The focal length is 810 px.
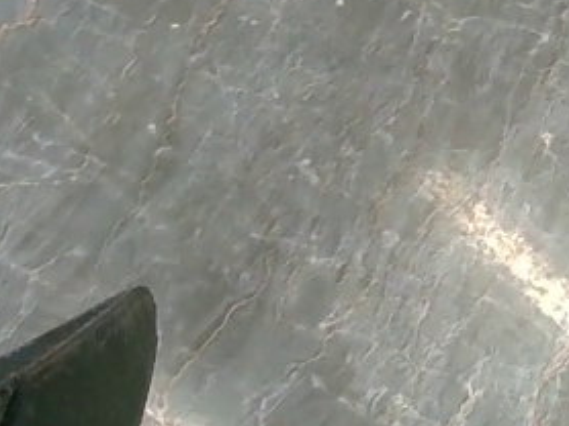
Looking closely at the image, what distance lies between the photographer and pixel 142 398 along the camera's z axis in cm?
14.6

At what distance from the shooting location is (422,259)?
30.0 cm

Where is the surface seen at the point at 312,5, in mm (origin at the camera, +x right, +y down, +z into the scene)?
(11, -80, 308)

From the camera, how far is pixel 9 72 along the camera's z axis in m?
0.303

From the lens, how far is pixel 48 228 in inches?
11.73

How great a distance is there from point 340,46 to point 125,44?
0.079 meters

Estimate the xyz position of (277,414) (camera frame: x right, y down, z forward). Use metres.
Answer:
(-0.002, 0.073, 0.293)

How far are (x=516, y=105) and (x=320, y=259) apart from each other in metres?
0.098

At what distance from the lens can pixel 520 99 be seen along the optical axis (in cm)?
30.7

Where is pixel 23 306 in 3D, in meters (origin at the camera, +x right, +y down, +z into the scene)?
(-0.090, 0.032, 0.295)

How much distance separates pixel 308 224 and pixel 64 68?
0.105 m

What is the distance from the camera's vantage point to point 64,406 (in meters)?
0.113

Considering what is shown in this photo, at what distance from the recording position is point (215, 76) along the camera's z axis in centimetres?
30.5

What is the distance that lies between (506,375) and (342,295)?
0.227ft

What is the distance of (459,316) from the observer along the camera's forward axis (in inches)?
11.74

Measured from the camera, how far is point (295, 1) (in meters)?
0.309

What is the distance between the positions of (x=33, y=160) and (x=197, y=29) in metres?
0.076

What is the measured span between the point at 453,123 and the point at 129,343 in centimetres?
19.8
